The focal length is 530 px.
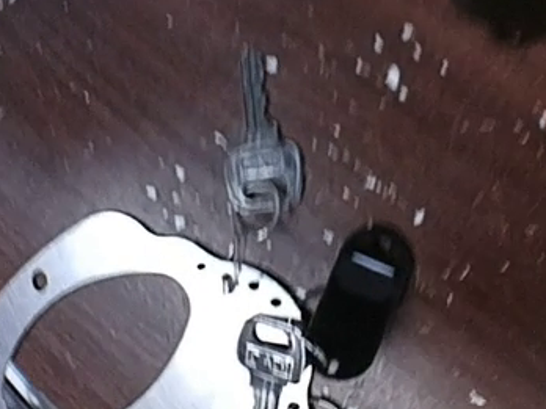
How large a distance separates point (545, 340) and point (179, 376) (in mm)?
124

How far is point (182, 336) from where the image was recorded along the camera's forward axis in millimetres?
182

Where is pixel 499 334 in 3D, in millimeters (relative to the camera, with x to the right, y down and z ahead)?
(70, 41, 153)

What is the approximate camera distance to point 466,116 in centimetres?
15.4

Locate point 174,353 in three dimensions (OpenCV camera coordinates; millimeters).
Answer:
(-36, 54, 185)

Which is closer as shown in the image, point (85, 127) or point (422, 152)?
point (422, 152)

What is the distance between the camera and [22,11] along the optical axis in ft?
0.67

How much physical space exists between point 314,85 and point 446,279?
0.07 m

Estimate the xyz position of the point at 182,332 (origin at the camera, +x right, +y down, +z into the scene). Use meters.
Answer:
(-0.032, 0.045, 0.184)

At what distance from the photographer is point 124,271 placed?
0.620 feet

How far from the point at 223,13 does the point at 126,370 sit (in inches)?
5.33

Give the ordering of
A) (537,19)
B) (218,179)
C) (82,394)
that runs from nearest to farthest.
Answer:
(537,19) → (218,179) → (82,394)

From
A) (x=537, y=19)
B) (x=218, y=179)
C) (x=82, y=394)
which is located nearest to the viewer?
(x=537, y=19)

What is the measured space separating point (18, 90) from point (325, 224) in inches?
5.49

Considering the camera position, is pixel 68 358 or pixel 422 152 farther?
pixel 68 358

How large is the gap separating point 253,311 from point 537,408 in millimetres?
99

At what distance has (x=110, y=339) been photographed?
0.19 metres

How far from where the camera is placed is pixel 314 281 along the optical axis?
0.17m

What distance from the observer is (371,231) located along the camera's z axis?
163mm

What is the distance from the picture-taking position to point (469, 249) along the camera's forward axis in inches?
6.11

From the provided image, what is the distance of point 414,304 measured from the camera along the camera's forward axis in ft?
0.53

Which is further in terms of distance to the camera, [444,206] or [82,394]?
[82,394]

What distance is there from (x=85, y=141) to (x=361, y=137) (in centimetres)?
10.3
